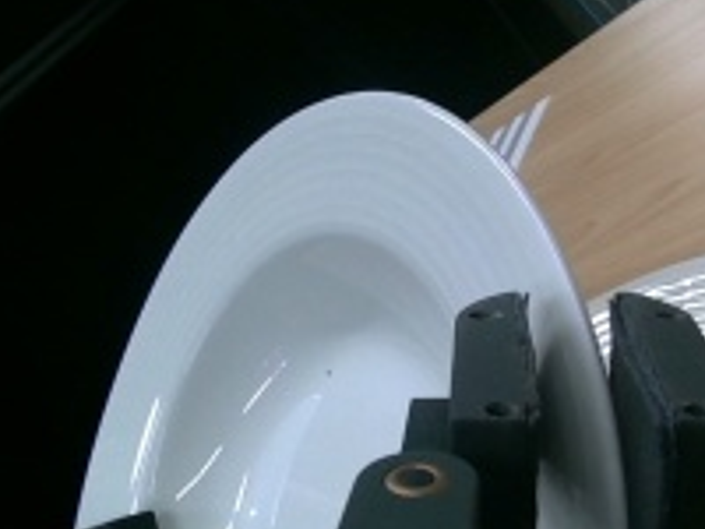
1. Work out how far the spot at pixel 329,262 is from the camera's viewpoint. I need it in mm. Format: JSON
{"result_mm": 195}
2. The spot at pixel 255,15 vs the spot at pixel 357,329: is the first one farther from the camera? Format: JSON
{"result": true}
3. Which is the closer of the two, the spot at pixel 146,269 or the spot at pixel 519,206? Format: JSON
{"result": "spot at pixel 519,206"}
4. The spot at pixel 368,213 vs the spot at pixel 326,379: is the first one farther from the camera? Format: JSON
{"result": false}
